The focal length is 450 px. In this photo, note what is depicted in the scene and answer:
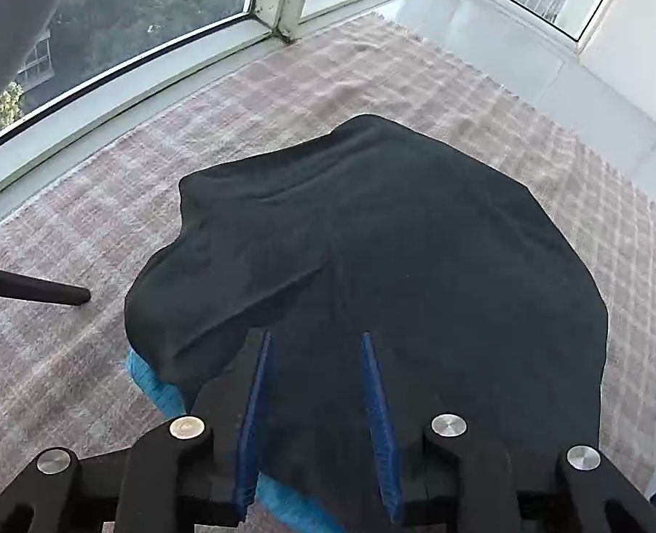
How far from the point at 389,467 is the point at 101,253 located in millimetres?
291

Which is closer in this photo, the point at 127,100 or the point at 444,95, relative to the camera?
the point at 127,100

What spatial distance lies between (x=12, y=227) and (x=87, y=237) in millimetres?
66

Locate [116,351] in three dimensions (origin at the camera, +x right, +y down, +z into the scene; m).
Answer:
(-0.139, 0.058, 0.270)

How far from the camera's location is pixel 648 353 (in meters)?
0.422

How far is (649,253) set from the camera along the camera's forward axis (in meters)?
0.529

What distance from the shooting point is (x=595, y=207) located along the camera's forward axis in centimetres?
53.3

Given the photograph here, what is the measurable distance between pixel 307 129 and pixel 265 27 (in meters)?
0.188

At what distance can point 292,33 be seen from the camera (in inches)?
20.40

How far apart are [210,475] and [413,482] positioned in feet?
0.114

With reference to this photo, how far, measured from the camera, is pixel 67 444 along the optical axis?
0.748 feet

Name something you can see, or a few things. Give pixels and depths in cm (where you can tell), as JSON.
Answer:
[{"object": "dark garment", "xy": [377, 261]}, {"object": "blue towel", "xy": [304, 520], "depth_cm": 21.1}, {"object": "pink checked cloth", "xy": [49, 370], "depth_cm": 24.6}]

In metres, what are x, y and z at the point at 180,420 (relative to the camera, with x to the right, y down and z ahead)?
(-0.028, 0.030, 0.078)

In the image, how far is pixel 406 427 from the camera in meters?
0.081

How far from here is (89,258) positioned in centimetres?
29.5

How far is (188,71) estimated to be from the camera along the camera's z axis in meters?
0.423

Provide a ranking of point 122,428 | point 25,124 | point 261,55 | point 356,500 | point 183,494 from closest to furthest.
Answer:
point 183,494 < point 356,500 < point 122,428 < point 25,124 < point 261,55

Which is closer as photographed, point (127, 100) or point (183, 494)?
point (183, 494)
